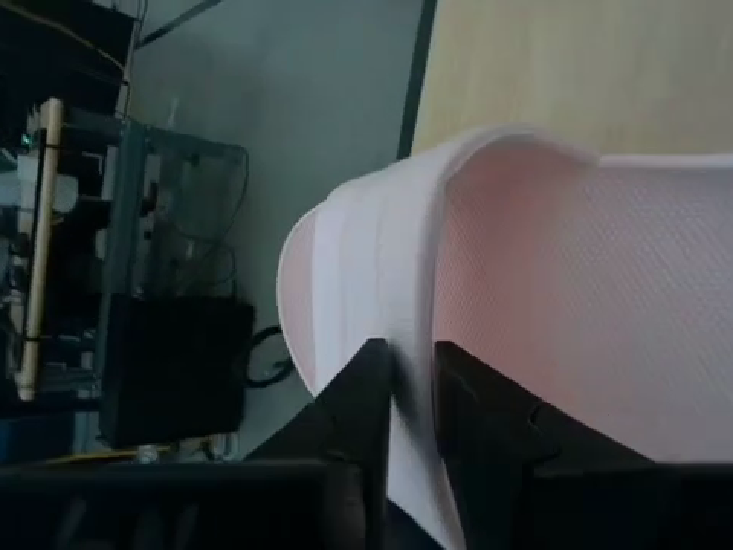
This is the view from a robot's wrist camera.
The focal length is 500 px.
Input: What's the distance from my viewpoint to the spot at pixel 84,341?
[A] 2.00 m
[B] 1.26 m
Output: A
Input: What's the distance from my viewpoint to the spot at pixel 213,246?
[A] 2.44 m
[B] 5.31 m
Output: A
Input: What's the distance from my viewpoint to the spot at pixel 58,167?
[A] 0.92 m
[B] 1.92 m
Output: B
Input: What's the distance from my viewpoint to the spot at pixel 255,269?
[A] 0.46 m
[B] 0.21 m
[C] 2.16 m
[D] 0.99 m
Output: C
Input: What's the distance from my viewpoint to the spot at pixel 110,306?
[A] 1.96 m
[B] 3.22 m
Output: A
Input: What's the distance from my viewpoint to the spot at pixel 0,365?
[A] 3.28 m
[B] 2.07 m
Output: B
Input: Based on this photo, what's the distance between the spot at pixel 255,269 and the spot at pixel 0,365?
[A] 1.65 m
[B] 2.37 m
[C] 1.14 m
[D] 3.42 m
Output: C
